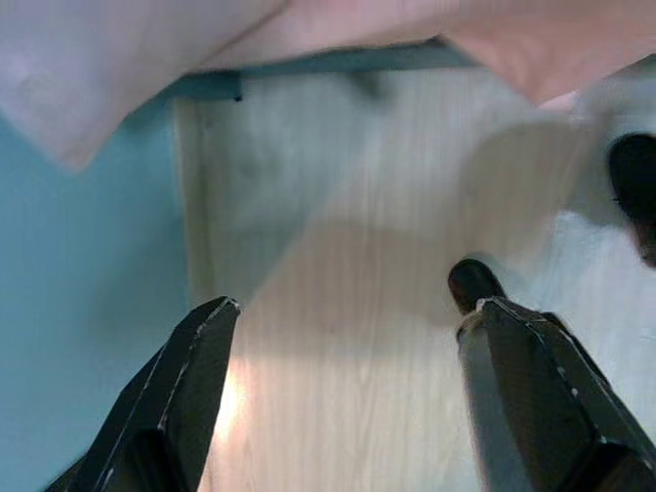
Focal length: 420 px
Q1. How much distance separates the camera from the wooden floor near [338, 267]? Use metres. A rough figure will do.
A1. approx. 0.68 m

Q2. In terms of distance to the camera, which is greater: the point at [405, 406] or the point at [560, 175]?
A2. the point at [405, 406]

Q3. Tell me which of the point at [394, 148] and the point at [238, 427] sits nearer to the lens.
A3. the point at [394, 148]

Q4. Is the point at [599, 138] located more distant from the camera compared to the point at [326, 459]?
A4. no

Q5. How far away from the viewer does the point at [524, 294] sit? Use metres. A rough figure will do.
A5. approx. 0.64 m

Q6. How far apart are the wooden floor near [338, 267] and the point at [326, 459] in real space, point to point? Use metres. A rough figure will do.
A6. approx. 0.38 m

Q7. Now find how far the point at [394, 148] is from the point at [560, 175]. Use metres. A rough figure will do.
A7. approx. 0.24 m

